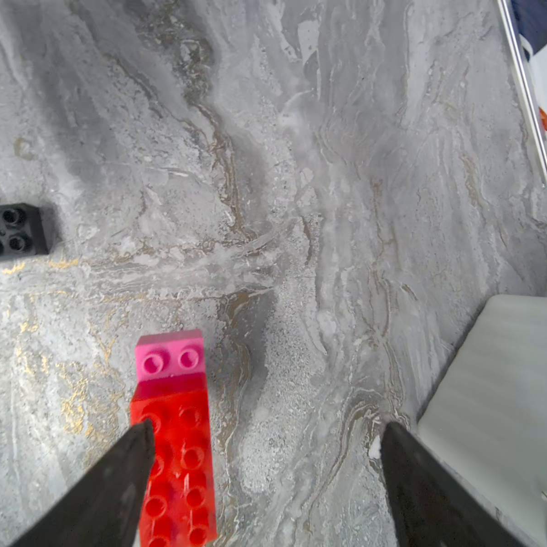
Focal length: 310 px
What's the forward offset of the pink brick at (x=168, y=354) from the fingertips along the tool axis? Spell it out. -> fifty millimetres
Is the target, the pink brick at (x=168, y=354), left or right of where the fingers are? -> left
